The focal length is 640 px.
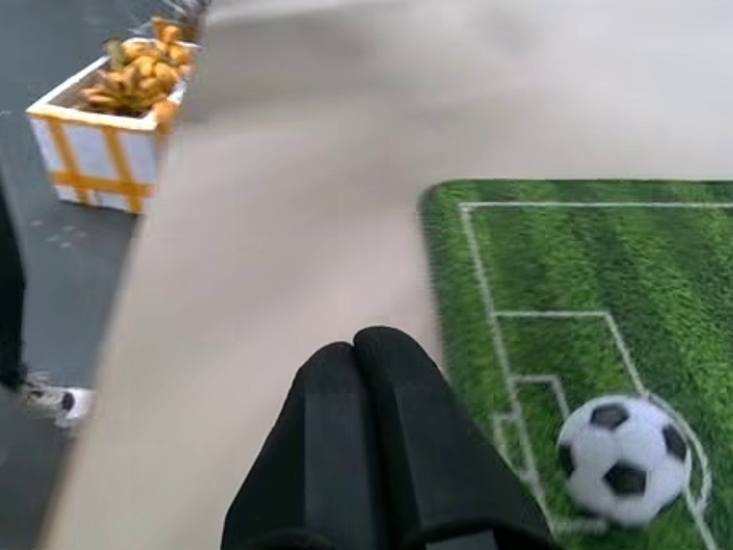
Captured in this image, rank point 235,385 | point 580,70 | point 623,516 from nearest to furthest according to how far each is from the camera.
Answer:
1. point 623,516
2. point 235,385
3. point 580,70

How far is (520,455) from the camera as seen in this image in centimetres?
13.4

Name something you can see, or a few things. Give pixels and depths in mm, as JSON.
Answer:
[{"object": "planter box", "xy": [118, 130], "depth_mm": 1204}]

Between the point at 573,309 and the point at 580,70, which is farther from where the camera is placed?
the point at 580,70

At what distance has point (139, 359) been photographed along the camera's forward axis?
15.4cm

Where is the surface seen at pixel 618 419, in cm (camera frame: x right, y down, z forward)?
(4.6, 2.6, 11.6)

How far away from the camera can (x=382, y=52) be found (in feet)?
0.976

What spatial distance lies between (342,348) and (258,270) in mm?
96

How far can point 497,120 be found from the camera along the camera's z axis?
250mm

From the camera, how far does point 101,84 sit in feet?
4.527

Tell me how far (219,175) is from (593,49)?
19.2 cm

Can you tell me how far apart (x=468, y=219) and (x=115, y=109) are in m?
1.331

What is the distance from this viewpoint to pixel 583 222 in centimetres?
19.7

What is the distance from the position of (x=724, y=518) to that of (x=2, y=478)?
1.057 ft

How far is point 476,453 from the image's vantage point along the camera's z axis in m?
0.068

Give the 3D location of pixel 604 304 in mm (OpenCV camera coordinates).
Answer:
(62, 8, 169)

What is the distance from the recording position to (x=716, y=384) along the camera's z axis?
0.150 m

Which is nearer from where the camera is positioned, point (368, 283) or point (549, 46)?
point (368, 283)
